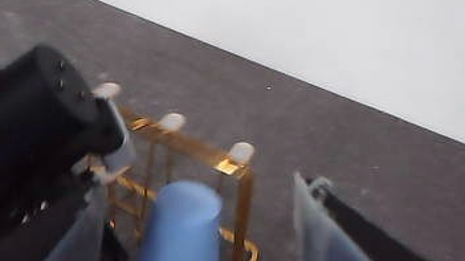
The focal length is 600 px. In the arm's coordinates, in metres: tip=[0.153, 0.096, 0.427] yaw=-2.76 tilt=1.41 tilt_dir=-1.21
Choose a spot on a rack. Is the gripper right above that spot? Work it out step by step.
Rack: at (200, 146)
Spot straight below the gripper: below the picture
Offset right in the picture ~ 0.025 m
Offset up in the picture ~ 0.333 m
Picture right, in the arm's axes = (cos(yaw), sin(yaw)) = (cos(-2.76), sin(-2.76)) = (-0.928, -0.372)
Picture up, in the arm's axes = (-sin(yaw), cos(yaw)) = (0.372, -0.928)
Move = offset right * picture right + offset up * picture up = 0.025 * (-0.928, -0.372) + 0.333 * (0.372, -0.928) = (0.101, -0.318) m
Target = tip + move = (0.153, 0.096) + (0.101, -0.318) = (0.254, -0.222) m
Length of the move = sqrt(0.101**2 + (-0.318)**2) = 0.334 m
Lined up (within 0.02 m)? 0.334 >= 0.02, so no
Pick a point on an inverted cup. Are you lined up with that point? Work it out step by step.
Inverted cup: at (178, 255)
Spot straight below the gripper: below the picture
Offset right in the picture ~ 0.016 m
Offset up in the picture ~ 0.264 m
Picture right, in the arm's axes = (cos(yaw), sin(yaw)) = (cos(-2.76), sin(-2.76)) = (-0.928, -0.372)
Picture up, in the arm's axes = (-sin(yaw), cos(yaw)) = (0.372, -0.928)
Move = offset right * picture right + offset up * picture up = 0.016 * (-0.928, -0.372) + 0.264 * (0.372, -0.928) = (0.083, -0.251) m
Target = tip + move = (0.153, 0.096) + (0.083, -0.251) = (0.236, -0.155) m
Length of the move = sqrt(0.083**2 + (-0.251)**2) = 0.264 m
Lined up (within 0.02 m)? 0.264 >= 0.02, so no
